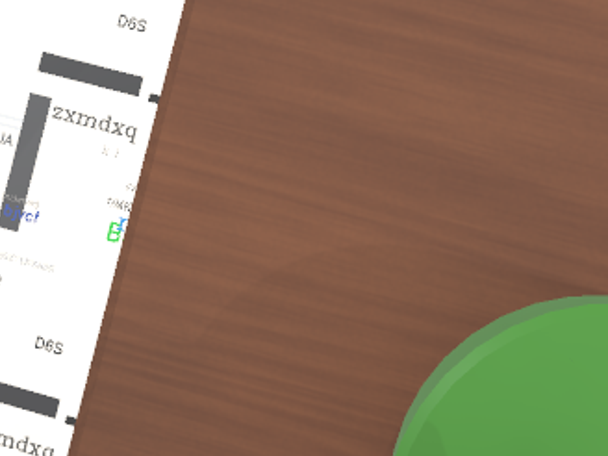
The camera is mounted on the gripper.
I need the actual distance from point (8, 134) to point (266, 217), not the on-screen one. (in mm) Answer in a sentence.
From point (8, 134) to point (266, 217) it is 723 mm.
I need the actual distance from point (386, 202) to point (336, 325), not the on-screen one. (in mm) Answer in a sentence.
From point (386, 202) to point (336, 325) it is 18 mm.
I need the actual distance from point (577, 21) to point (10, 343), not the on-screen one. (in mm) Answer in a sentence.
From point (577, 21) to point (10, 343) it is 743 mm.
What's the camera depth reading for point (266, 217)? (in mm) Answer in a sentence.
From the viewpoint of this photo, point (266, 217) is 158 mm away.
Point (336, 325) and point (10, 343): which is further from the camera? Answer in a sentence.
For point (336, 325) versus point (10, 343), the deeper object is point (10, 343).
